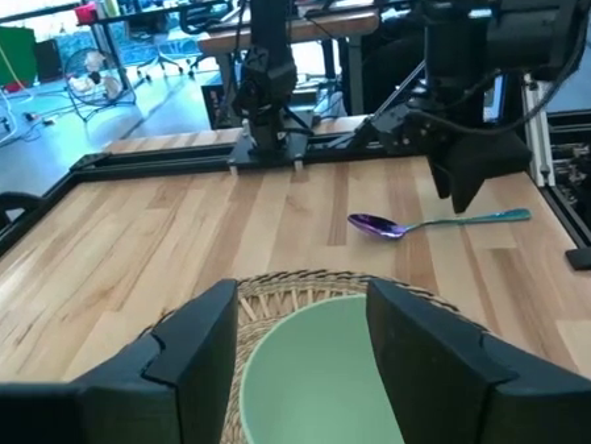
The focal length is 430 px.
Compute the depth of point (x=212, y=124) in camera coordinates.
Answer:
About 302 cm from the camera.
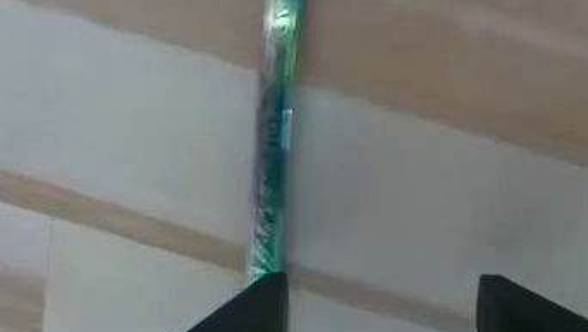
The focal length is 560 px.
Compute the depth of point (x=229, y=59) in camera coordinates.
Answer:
About 11 cm from the camera.
